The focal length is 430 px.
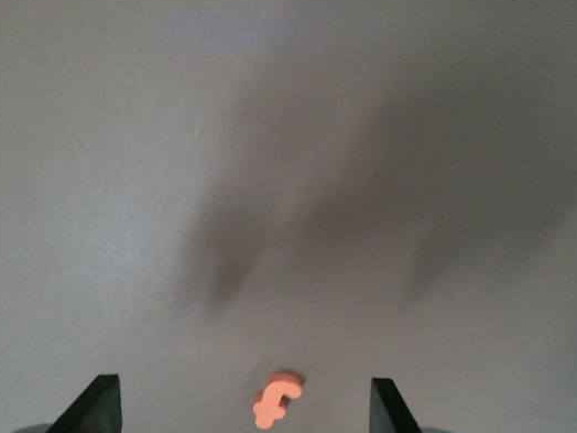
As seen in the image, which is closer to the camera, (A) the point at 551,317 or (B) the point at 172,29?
(B) the point at 172,29

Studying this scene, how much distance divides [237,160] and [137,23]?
0.237 ft

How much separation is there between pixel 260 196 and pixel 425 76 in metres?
0.091

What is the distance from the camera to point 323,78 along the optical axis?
0.191 metres

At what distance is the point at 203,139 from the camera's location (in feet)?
0.636

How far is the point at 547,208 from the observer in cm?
20.5

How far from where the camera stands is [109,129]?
0.629ft

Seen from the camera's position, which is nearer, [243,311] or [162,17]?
[162,17]

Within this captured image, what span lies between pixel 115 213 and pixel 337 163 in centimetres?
10.7

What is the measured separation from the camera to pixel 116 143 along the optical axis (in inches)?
7.60

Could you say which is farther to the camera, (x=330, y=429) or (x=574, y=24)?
(x=330, y=429)

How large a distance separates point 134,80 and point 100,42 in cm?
2.1

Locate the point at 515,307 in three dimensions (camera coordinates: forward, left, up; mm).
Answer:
(214, -114, -46)

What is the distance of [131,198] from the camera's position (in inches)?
7.80

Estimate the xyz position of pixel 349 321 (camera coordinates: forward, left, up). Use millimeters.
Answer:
(213, -30, -53)

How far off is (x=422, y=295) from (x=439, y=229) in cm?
3.4

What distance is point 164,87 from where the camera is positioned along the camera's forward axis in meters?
0.189

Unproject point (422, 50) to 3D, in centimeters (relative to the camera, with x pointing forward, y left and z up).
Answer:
(19.0, -5.8, 7.3)

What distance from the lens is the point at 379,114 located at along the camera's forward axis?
0.194 metres

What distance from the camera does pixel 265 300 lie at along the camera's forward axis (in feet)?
0.688

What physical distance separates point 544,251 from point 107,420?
0.670ft
